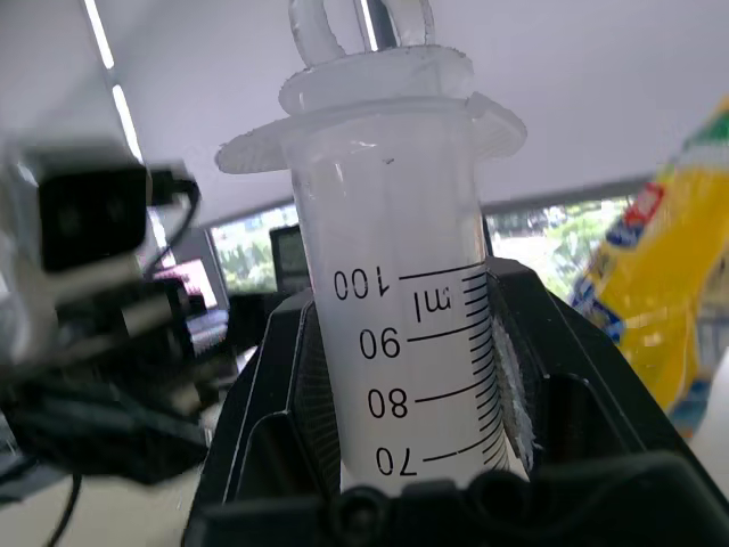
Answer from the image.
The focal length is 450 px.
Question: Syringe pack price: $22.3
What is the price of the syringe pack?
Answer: The syringe pack costs $22.3.

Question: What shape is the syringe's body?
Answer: It is a cylinder.

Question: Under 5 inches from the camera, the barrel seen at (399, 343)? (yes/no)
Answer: yes

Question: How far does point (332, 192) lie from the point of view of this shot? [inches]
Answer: approx. 3.0 inches

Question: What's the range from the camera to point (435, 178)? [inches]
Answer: approx. 3.0 inches

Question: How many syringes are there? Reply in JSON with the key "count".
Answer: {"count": 1}

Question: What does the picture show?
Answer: A black gripper holds a large translucent syringe marked in ml, with a blurry robot arm on the left and a yellow packet on the right.

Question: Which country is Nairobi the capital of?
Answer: Nairobi is the capital of Kenya.

